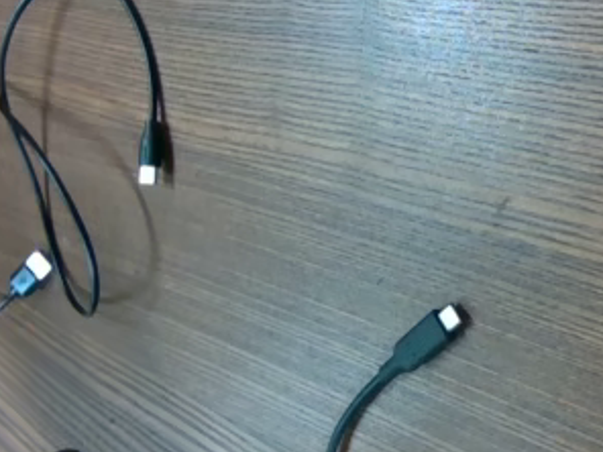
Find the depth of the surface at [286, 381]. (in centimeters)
~28 cm
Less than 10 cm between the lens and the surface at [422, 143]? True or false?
False
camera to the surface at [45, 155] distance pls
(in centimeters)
~38 cm
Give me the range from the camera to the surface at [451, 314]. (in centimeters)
~22 cm
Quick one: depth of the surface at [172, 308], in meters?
~0.33 m
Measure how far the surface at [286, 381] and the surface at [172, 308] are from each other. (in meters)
~0.07 m
